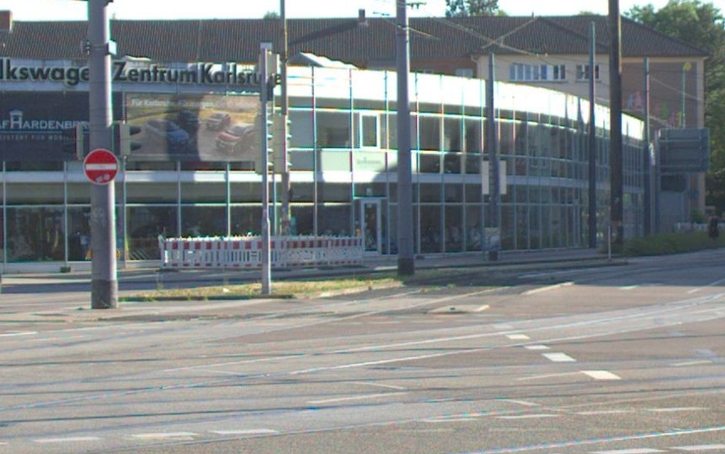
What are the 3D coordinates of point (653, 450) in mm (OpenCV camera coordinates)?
(1886, 1434, 18767)

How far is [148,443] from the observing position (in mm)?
19903

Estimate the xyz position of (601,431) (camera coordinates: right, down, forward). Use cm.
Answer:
(168, 143, 2037)

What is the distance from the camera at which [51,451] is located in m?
19.1

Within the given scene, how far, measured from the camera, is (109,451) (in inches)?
757

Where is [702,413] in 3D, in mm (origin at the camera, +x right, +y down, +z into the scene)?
(2624, 1430, 22354)

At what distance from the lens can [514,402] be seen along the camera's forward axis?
2376 centimetres

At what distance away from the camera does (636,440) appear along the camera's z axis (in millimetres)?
19889

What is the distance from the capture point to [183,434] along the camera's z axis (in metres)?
20.5

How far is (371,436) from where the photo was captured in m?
20.2

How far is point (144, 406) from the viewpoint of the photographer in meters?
23.7

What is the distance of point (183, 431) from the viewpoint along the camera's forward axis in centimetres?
2063
